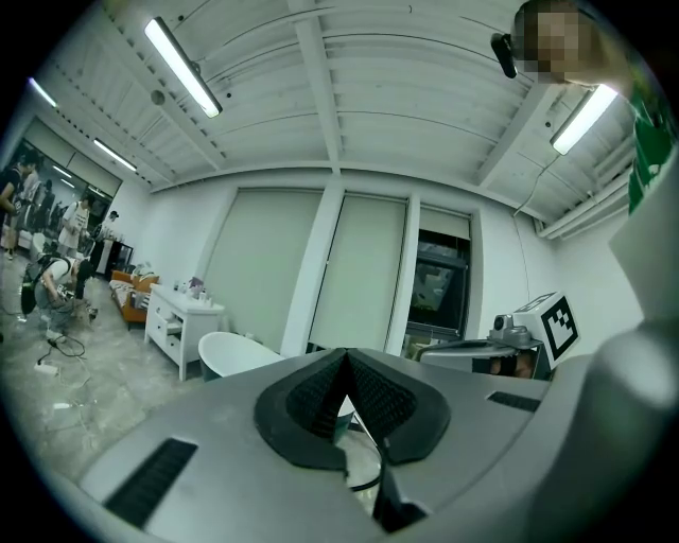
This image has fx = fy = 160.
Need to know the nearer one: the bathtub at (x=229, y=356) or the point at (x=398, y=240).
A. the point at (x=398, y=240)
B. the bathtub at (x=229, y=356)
B.
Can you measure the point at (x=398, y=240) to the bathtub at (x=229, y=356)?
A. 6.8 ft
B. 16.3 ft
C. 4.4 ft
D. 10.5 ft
A.
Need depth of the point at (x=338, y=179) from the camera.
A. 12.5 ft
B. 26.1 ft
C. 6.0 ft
C.
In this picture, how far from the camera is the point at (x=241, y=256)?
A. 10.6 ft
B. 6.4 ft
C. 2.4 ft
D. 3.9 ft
B.
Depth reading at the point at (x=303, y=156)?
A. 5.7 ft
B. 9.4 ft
A.
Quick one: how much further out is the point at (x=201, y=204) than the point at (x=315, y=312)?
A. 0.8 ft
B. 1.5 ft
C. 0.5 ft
B.
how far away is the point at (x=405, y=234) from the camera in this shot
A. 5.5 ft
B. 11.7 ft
A.
